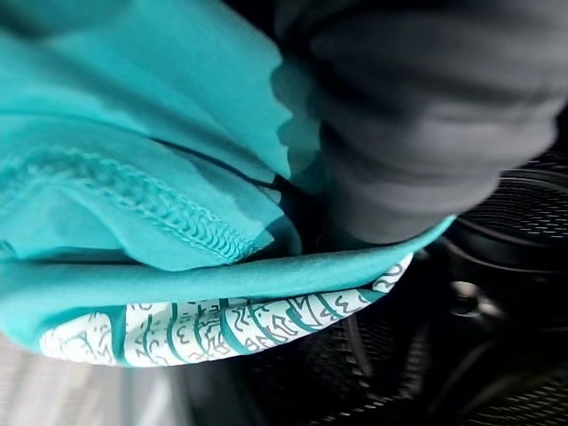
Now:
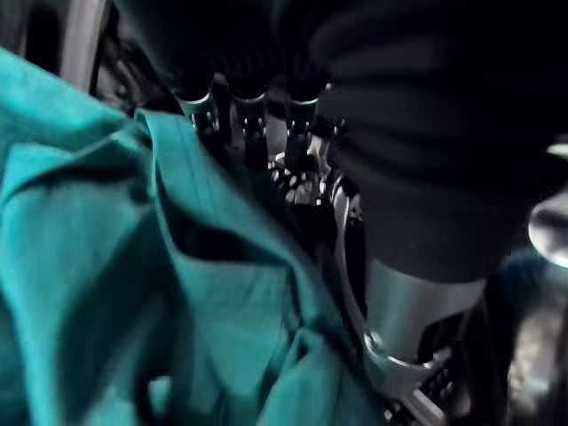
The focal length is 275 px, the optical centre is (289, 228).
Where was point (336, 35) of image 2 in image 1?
on the gripper
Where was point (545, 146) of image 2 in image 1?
on the gripper
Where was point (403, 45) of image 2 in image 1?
on the gripper
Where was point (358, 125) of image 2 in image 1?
on the gripper
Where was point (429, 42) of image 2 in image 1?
on the gripper
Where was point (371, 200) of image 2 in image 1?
on the gripper
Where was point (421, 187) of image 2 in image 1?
on the gripper
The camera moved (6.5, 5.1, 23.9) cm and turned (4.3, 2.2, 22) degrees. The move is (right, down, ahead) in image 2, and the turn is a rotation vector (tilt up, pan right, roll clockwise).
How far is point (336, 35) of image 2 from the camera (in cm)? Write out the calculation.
Same point in image 1: it moves with the camera, so can't triangulate
Depth by eye ≈ 4.3 cm
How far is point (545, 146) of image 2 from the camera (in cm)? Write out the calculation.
Same point in image 1: it moves with the camera, so can't triangulate
Depth by eye ≈ 4.2 cm
